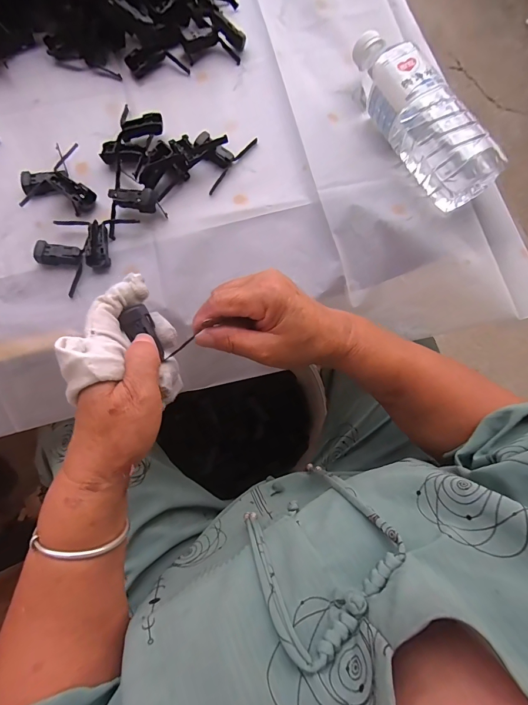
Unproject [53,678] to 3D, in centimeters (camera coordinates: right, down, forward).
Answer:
(-12.5, 19.4, 20.7)

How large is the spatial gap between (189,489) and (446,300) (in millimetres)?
368

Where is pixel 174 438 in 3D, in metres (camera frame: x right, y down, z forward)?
(-0.144, 0.137, 0.558)

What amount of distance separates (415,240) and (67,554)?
1.293 ft

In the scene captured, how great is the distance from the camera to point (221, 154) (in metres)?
0.37

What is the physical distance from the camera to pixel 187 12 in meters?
0.41

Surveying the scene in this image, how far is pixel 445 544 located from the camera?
7.76 inches

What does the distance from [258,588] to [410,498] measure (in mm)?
114

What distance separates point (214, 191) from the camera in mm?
379

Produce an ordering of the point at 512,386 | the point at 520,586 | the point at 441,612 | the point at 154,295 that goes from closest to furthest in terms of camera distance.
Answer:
the point at 441,612, the point at 520,586, the point at 154,295, the point at 512,386

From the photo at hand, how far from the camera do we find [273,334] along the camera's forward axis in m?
0.26

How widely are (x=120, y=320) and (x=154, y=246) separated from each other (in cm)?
13.1

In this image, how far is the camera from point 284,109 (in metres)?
0.39

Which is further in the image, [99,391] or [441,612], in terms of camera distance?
[99,391]

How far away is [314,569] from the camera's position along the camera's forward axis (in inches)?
8.23

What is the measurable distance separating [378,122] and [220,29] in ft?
0.71

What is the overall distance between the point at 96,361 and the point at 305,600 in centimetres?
18.7

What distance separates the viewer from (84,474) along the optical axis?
0.719 feet

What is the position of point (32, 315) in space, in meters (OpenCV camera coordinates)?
(-0.223, -0.036, 0.334)

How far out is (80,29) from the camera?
0.39 meters

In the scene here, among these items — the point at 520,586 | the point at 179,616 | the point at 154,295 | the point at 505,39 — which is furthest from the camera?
the point at 505,39

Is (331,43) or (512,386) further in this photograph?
(512,386)

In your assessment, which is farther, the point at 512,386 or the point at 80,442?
the point at 512,386
